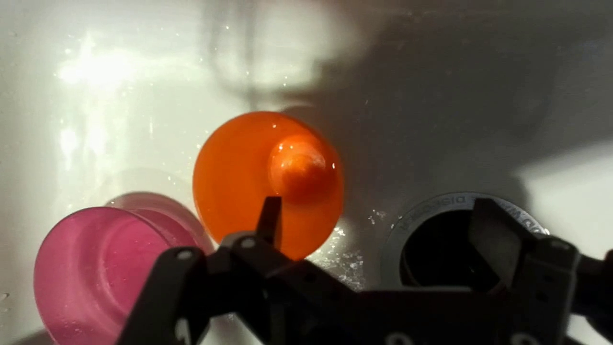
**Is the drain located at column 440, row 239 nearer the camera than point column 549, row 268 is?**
no

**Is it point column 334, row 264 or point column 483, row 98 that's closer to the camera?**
point column 483, row 98

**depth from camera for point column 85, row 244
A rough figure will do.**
around 0.27 m

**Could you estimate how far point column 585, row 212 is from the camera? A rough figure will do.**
around 0.22 m

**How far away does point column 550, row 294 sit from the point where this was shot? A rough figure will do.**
around 0.09 m

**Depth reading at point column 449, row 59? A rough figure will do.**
around 0.23 m

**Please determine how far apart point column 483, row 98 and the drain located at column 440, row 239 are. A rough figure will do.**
around 0.10 m

